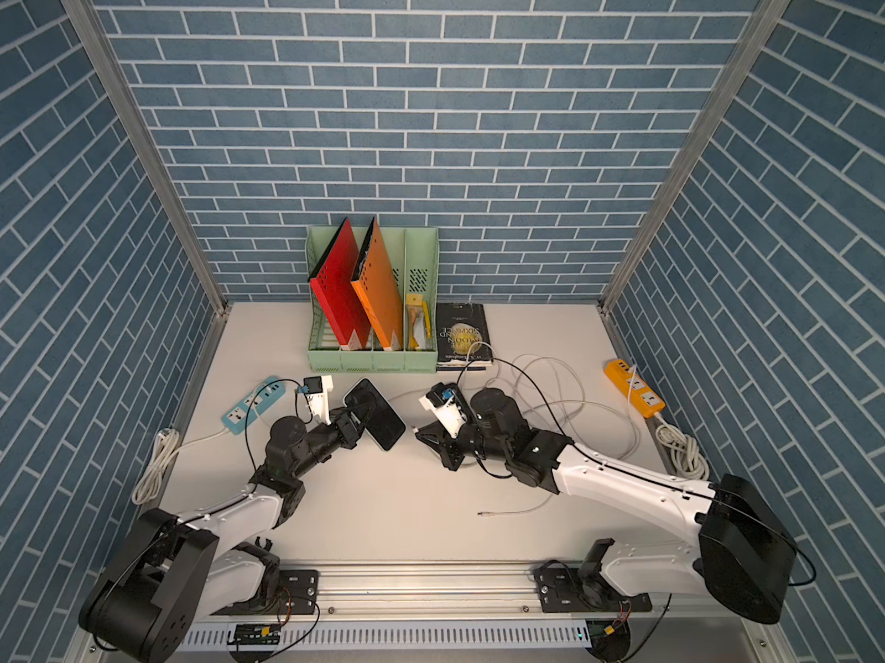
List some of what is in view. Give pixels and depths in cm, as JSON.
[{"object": "red folder", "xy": [331, 279], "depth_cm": 88.5}, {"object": "orange folder", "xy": [373, 280], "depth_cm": 89.2}, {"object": "yellow small booklet", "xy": [419, 317], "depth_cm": 114.8}]
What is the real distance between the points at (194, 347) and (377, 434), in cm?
63.8
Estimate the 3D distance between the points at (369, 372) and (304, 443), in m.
0.422
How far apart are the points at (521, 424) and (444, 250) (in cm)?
61.0
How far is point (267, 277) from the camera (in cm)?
120.2
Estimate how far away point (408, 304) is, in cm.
120.5
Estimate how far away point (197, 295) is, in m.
1.147
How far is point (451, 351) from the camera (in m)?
1.087
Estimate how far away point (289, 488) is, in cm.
66.4
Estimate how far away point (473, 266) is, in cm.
115.4
